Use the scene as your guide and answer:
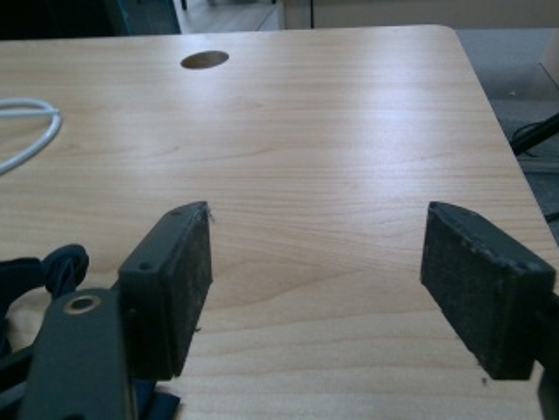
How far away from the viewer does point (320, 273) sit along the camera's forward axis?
0.17 metres

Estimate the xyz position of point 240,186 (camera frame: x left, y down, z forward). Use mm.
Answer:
(23, -14, 228)

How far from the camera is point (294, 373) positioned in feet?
0.46

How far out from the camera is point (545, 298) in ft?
0.22

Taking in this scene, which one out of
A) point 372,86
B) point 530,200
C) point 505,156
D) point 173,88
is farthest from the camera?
point 173,88

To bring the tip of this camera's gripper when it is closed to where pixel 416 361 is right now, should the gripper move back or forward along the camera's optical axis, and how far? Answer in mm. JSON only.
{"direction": "forward", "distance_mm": 28}

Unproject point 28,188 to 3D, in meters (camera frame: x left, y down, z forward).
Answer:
(0.162, -0.014, 0.247)

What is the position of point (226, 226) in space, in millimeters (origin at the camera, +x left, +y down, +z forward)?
(28, 9, 204)

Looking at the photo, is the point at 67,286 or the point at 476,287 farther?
the point at 67,286

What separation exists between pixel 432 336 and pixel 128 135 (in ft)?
0.80

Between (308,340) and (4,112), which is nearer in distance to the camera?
(308,340)

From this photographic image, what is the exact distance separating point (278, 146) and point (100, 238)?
123 millimetres

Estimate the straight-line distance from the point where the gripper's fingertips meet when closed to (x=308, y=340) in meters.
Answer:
0.06

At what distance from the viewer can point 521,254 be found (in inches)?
2.74

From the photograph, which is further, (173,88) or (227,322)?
(173,88)

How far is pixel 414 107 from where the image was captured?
278mm

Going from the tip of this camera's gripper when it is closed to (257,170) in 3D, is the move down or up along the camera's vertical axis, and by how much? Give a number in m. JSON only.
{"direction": "up", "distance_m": 0.031}

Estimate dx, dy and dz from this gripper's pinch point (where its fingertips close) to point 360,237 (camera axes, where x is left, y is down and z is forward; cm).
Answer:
(-2.9, 0.7, 7.7)

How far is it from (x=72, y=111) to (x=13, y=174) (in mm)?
89

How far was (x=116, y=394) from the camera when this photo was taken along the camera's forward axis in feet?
0.16

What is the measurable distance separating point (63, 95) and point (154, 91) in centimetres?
8.9

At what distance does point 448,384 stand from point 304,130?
0.606 feet

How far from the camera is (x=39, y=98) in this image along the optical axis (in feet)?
1.15

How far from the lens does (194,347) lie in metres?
0.15

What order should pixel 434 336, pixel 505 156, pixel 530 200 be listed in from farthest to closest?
1. pixel 505 156
2. pixel 530 200
3. pixel 434 336

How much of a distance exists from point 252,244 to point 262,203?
0.03 meters

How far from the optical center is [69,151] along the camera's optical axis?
0.906 ft
